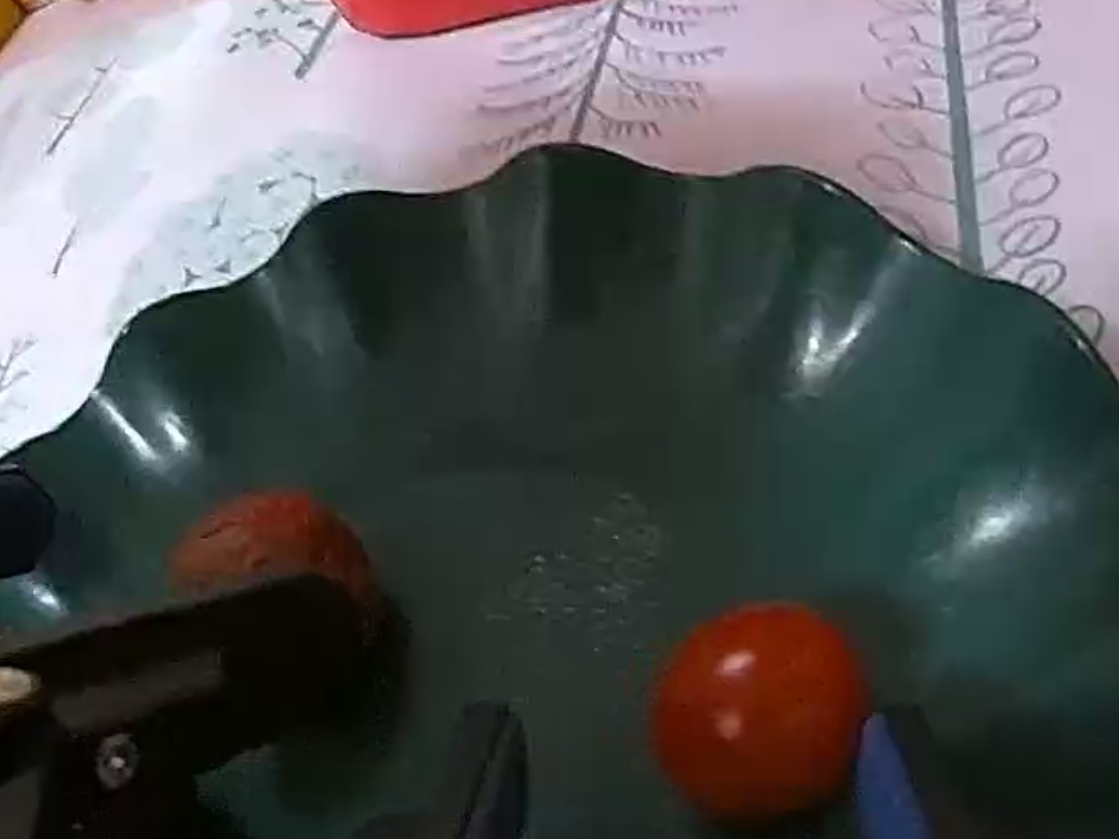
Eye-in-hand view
Is the red tomato located at (756, 713) narrow enough for the jaws at an opening of 2.7 inches? (yes/no)
=> Yes
With respect to the picture, does the dark green wavy plate located at (598, 400) head down or up to reach the red tomato located at (756, 713)?
=> Down
In which direction, left or right, would the red tomato located at (756, 713) need to slide to be horizontally centred in this wrist-camera image?
=> Left
